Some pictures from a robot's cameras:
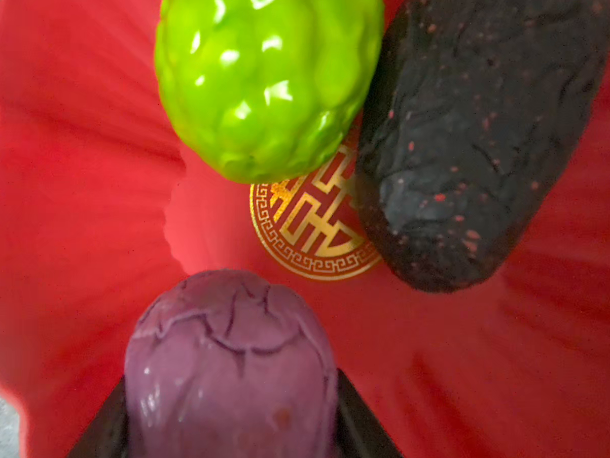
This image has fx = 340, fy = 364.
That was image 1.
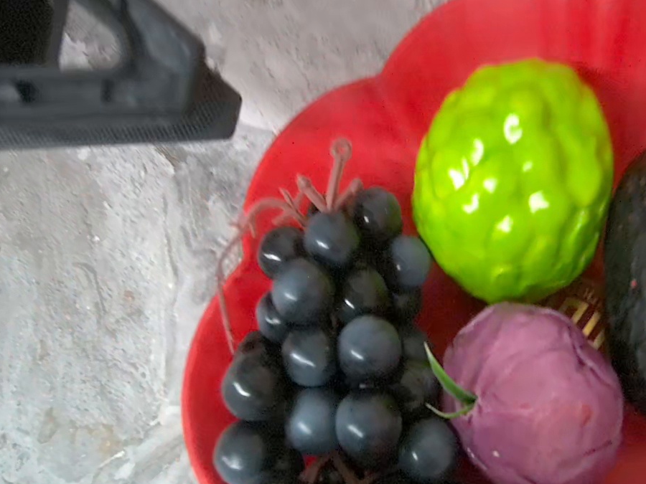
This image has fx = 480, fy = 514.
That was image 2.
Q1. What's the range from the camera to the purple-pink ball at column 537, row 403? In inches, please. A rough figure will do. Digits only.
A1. 5

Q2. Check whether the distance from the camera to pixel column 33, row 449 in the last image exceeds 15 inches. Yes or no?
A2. No.

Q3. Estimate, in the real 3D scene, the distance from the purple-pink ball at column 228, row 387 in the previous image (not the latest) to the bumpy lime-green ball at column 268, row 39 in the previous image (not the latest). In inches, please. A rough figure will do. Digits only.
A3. 3

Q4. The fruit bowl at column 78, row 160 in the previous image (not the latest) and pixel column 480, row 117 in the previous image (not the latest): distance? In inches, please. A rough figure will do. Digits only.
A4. 5

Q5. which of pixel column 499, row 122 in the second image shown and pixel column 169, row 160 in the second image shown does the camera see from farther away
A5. pixel column 169, row 160 in the second image shown

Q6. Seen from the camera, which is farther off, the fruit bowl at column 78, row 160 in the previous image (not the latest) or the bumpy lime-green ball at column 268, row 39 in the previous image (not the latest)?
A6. fruit bowl

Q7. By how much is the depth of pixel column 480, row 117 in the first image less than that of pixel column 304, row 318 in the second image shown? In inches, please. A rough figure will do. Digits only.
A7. 2

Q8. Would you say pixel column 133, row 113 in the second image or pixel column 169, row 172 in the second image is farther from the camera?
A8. pixel column 169, row 172 in the second image

